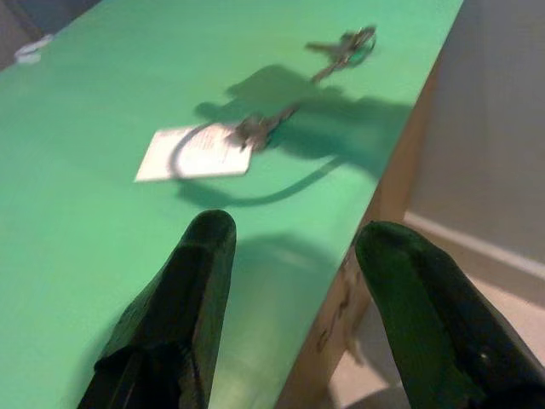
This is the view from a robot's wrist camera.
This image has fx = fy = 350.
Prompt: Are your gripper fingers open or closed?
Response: Open

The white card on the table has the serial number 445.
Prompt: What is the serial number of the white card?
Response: The white card's serial number is 445.

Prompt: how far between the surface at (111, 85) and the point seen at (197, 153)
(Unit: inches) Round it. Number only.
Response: 5

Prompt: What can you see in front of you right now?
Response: I see a green tabletop with a white card and what look like two bunches of keys on it, with my two dark gripper fingers in the foreground.

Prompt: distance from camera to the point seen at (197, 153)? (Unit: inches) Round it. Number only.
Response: 9

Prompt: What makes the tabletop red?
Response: It isn't red; it's green.

